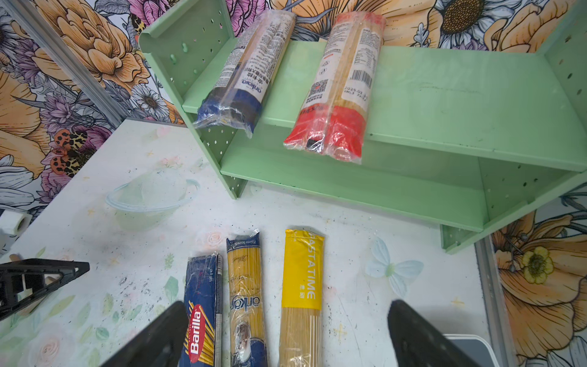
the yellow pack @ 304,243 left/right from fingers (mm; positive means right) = 40
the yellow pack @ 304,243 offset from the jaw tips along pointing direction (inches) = 11
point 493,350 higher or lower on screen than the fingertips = lower
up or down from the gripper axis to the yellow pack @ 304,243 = down
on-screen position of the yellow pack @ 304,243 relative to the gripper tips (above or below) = above
